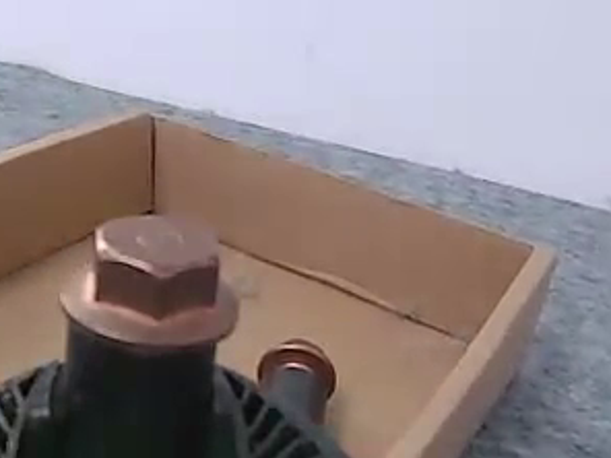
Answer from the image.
The spot at (512, 9) is at a depth of 43.7 centimeters.
Looking at the spot at (343, 192) and the spot at (83, 69), the camera sits closer to the spot at (343, 192).
The camera is separated from the spot at (236, 83) by 49.3 centimeters.
From the viewpoint of this photo, the spot at (331, 199) is 32.5 centimeters away.
Measured from the camera, the spot at (465, 271) is 30.9 centimeters away.
